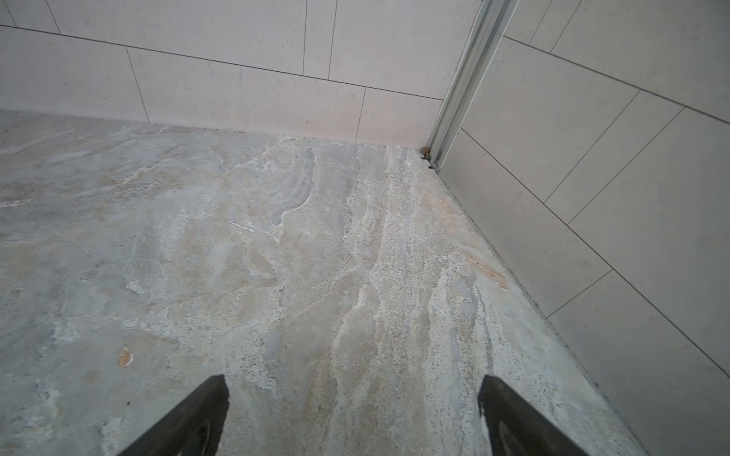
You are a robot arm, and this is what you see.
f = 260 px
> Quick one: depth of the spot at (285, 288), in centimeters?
Estimated at 21.1 centimeters.
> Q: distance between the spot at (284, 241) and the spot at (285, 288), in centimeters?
5.1 centimeters
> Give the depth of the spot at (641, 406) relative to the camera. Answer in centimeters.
22.0 centimeters or so.
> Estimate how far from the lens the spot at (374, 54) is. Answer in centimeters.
The spot at (374, 54) sits about 35.2 centimeters away.
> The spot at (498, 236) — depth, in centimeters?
About 35.0 centimeters from the camera.
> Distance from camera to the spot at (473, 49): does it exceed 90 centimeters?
No.
